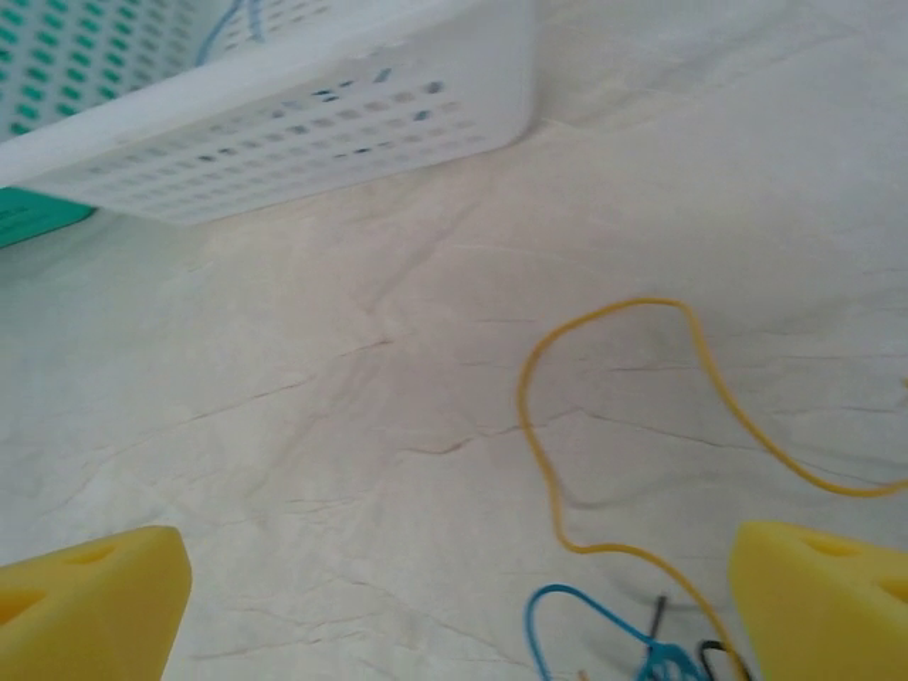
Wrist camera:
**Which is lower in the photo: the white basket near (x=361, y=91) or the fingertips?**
The fingertips

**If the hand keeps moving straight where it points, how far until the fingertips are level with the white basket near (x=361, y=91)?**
0.118 meters

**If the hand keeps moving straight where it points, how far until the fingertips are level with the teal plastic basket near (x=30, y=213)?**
0.244 meters

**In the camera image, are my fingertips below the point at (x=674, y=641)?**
No

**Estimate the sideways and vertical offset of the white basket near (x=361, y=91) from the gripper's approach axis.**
Left 0.029 meters and up 0.066 meters

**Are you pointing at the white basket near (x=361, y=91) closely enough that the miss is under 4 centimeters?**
No

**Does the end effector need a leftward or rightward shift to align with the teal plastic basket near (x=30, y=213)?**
Left

